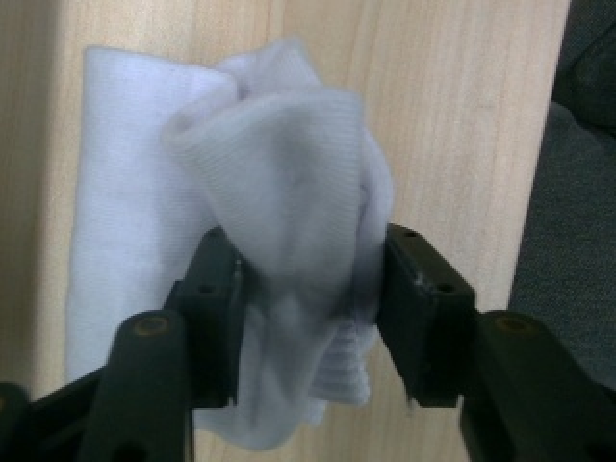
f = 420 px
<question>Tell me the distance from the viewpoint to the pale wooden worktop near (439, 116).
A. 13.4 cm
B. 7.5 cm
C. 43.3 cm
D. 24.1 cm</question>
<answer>A. 13.4 cm</answer>
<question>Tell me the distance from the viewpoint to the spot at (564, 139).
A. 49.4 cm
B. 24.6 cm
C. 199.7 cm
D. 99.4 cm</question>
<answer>B. 24.6 cm</answer>
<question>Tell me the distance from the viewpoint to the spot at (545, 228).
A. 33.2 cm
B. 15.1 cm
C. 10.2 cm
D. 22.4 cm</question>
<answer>D. 22.4 cm</answer>
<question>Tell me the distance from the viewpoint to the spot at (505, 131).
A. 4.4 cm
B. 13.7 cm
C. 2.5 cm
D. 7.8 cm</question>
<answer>B. 13.7 cm</answer>
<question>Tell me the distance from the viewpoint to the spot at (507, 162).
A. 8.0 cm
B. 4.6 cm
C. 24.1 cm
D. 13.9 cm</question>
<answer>D. 13.9 cm</answer>
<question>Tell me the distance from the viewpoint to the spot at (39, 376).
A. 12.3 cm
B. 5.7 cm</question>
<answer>A. 12.3 cm</answer>
